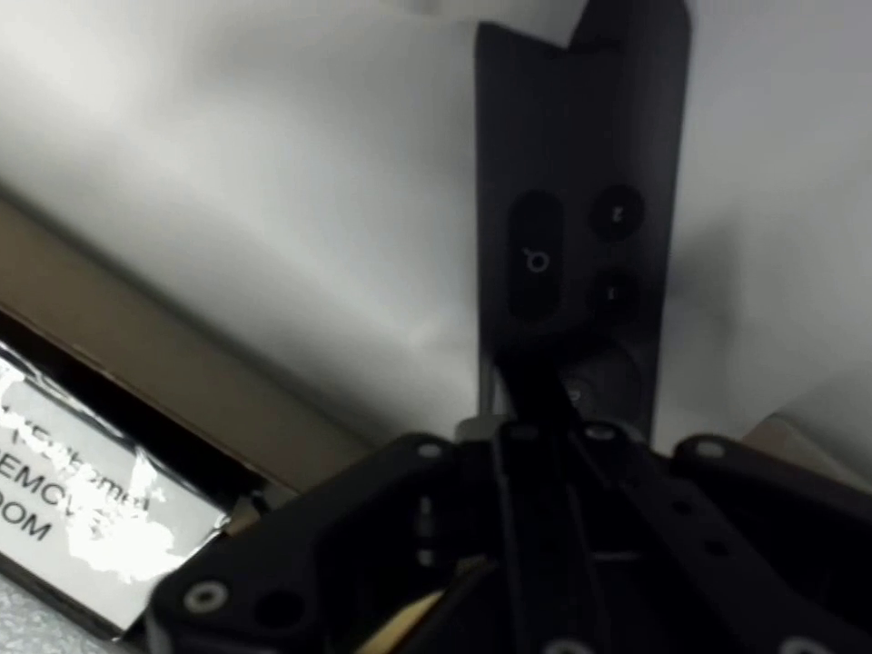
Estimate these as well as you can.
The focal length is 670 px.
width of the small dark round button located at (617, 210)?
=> 0.012 meters.
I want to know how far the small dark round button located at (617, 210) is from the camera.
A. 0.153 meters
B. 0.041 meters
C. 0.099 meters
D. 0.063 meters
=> A.
